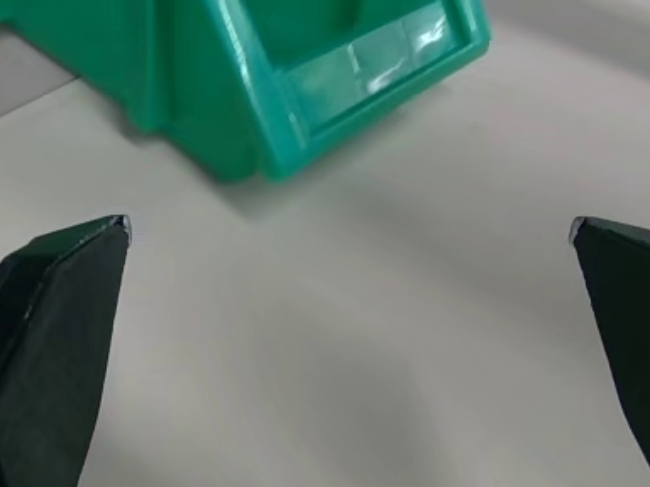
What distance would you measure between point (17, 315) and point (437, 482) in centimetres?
11.0

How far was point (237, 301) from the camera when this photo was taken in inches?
6.89

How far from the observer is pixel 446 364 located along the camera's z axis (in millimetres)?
173

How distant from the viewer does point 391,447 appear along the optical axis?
155mm

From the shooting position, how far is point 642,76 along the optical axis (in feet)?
0.979

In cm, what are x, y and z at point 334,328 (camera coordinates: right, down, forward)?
(0.2, 2.2, 17.5)

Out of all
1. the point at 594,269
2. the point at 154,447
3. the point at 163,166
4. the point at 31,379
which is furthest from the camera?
the point at 163,166

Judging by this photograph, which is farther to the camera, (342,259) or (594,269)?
(342,259)

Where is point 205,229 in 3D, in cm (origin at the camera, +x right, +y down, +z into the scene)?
(-3.4, -0.4, 19.2)

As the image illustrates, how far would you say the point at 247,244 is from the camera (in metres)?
0.190

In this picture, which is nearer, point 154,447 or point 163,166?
point 154,447

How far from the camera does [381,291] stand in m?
0.187

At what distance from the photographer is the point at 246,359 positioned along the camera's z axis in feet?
0.537

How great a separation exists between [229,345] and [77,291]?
0.089 metres

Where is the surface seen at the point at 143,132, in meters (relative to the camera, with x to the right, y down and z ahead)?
(-0.059, -0.036, 0.214)

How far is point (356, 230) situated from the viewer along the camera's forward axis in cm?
20.2

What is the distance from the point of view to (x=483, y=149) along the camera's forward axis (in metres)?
0.240

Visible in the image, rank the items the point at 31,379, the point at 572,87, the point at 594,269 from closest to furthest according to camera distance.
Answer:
the point at 31,379
the point at 594,269
the point at 572,87

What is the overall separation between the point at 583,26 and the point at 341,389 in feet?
0.814

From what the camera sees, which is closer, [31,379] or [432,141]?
[31,379]

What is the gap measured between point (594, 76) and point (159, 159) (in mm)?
195

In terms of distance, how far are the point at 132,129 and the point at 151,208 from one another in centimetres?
3.7

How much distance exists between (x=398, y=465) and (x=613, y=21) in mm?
278
